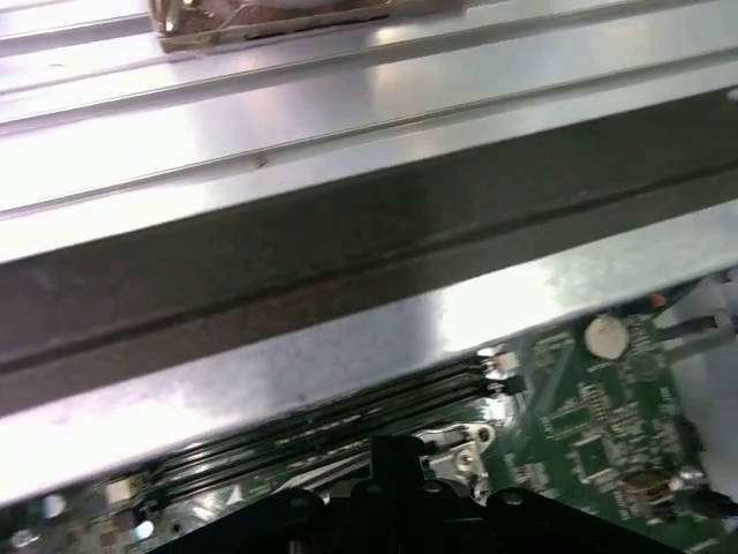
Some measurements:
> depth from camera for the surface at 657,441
20.4 cm
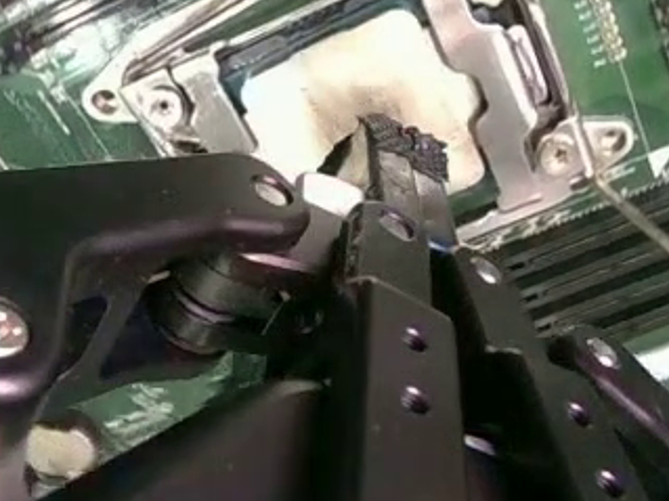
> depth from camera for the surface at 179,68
16.5 cm
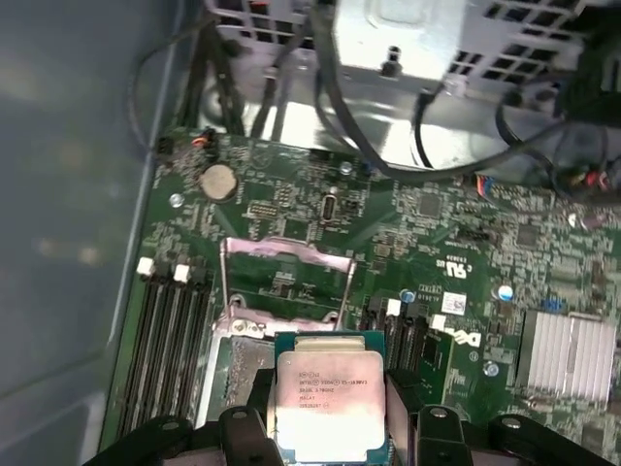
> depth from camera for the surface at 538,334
20.8 cm
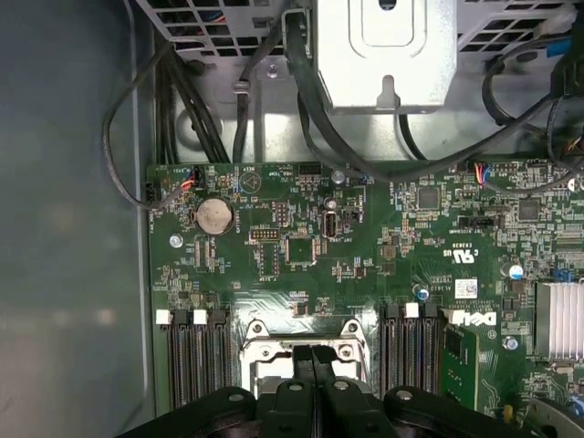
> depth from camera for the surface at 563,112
21.4 cm
